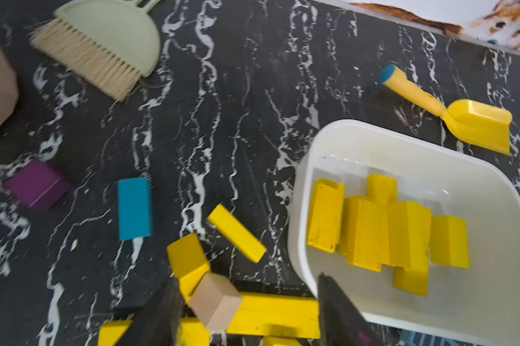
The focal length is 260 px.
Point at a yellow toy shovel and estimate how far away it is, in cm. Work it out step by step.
Position in the image: (476, 121)
Edge pixels: (387, 86), (509, 135)
Size in pixels = √((509 − 387)² + (135 − 86)²) = 131 px
Physical size ≈ 18.4 cm
Depth = focal length × physical size / size in pixels = 260 × 18.4 / 131 = 36.5 cm
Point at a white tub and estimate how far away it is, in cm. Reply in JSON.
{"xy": [479, 307], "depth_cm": 26.5}
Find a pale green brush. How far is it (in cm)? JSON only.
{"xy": [102, 38], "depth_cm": 29.1}
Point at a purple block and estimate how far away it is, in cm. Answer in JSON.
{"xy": [38, 186], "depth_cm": 21.9}
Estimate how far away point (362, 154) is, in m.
0.29
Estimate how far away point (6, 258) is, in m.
0.22
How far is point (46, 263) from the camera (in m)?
0.23
